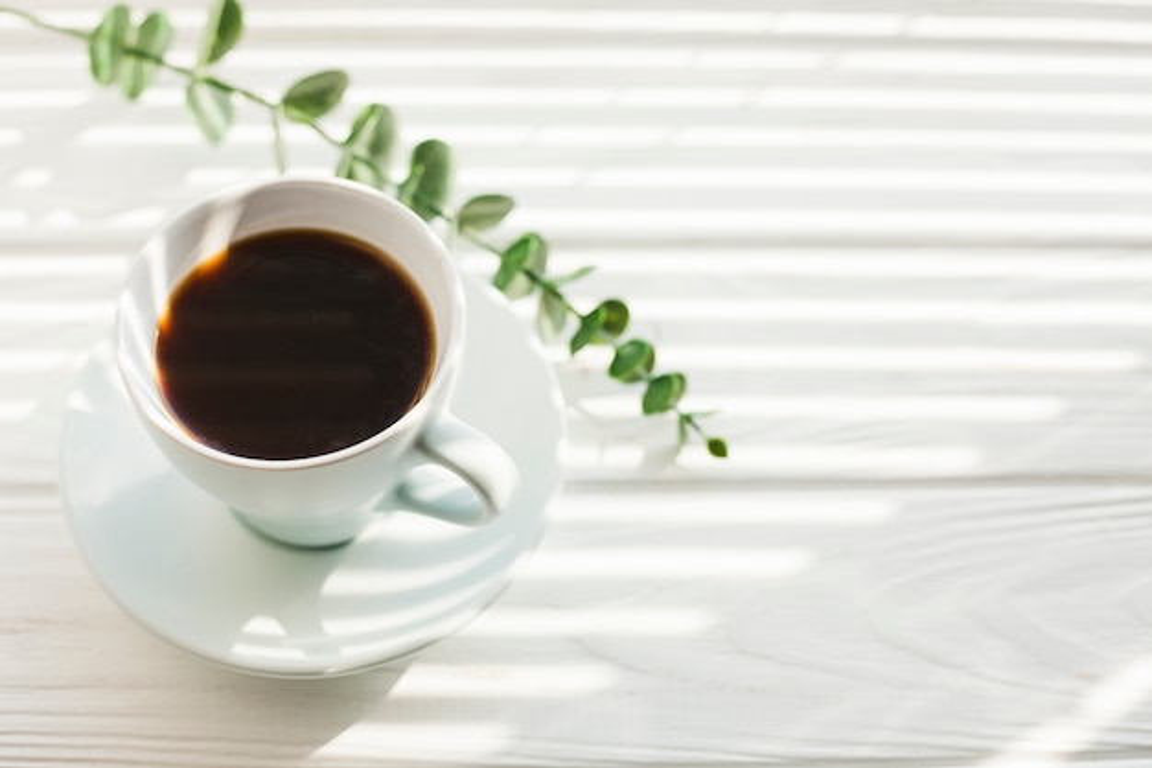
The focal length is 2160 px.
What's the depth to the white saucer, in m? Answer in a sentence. Measured from the camera, the white saucer is 0.612m away.
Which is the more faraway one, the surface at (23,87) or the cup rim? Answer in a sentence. In this photo, of the surface at (23,87) and the cup rim, the more distant one is the surface at (23,87).
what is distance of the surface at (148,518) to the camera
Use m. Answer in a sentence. The surface at (148,518) sits 0.615m from the camera.
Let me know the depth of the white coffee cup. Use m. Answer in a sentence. The white coffee cup has a depth from the camera of 0.564m.
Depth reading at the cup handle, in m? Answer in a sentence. The camera is separated from the cup handle by 0.583m.
